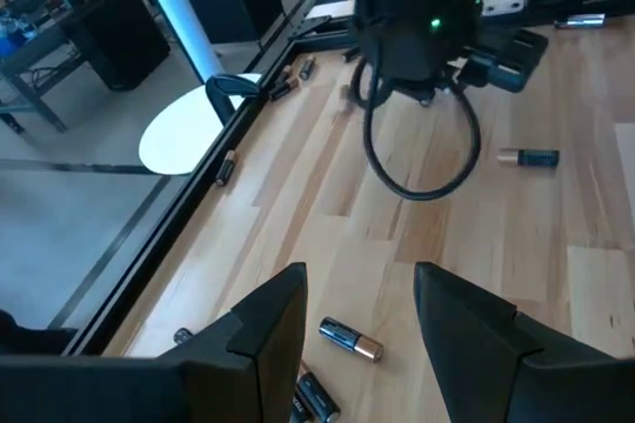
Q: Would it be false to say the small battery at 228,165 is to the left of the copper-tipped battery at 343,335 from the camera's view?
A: no
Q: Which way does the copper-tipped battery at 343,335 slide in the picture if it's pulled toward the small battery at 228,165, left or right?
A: left
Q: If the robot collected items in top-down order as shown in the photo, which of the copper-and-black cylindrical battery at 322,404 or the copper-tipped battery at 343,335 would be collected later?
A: the copper-and-black cylindrical battery
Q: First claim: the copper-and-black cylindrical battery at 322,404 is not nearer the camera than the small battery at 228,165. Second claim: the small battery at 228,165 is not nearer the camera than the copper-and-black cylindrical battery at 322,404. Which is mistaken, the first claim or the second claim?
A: the first claim
